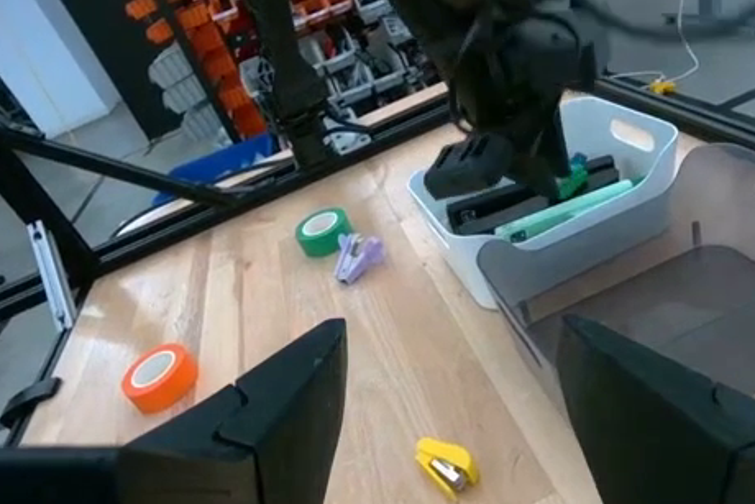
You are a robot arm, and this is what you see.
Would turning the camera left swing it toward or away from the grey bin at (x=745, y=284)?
away from
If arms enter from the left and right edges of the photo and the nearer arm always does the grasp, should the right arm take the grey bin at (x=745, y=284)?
yes
